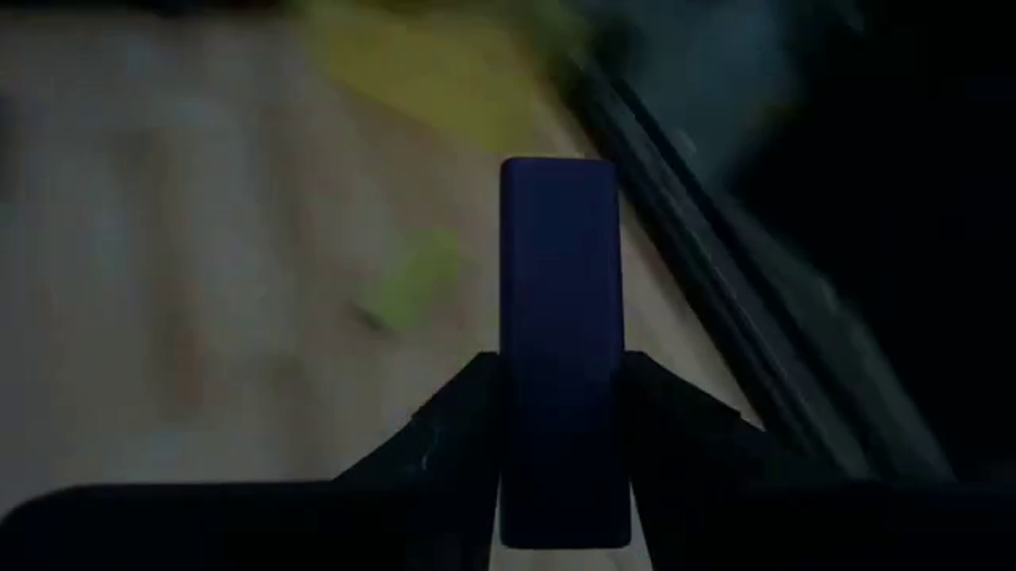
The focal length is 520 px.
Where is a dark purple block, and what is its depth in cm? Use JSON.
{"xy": [565, 508], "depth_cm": 9.0}
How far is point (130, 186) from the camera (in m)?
0.30
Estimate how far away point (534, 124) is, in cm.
40.9
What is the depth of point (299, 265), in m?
0.30
